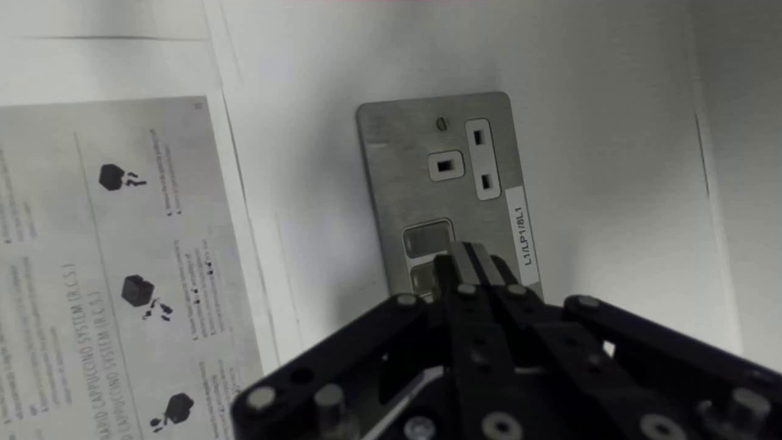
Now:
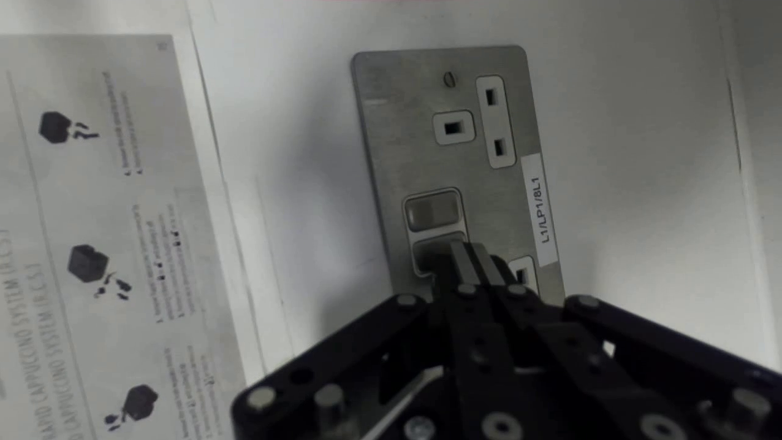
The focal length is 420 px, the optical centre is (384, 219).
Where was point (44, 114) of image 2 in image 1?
[103, 166]
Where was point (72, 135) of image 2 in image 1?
[125, 183]
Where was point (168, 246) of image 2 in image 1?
[203, 275]
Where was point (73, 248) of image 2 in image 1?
[126, 278]
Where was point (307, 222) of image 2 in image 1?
[318, 251]
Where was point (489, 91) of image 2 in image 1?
[477, 132]
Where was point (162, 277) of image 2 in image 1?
[197, 301]
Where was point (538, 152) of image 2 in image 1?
[521, 185]
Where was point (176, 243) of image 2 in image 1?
[209, 272]
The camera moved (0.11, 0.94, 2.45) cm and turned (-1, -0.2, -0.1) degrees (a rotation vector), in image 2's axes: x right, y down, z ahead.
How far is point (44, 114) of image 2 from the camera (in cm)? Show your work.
In image 1: (103, 166)
Lens distortion: small
Corrected for the turn = (103, 166) rotated by (1, 0.2, 0.1) degrees = (105, 158)
Shift in x = 105 − 44 = 61 px
Pixels from centre = 105 − 384 = -279 px
Depth = (focal length × move right − pixels from centre × move ahead) / shift = (420 × 0.11 − (-279) × 2.45) / 61 = (46.2 − (-683.55)) / 61 = 729.75 / 61 = 12.0 cm
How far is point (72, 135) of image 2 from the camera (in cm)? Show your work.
In image 1: (125, 183)
Lens distortion: small
Corrected for the turn = (125, 183) rotated by (1, 0.2, 0.1) degrees = (127, 175)
Shift in x = 127 − 72 = 55 px
Pixels from centre = 127 − 384 = -257 px
Depth = (focal length × move right − pixels from centre × move ahead) / shift = (420 × 0.11 − (-257) × 2.45) / 55 = (46.2 − (-629.65)) / 55 = 675.85 / 55 = 12.3 cm
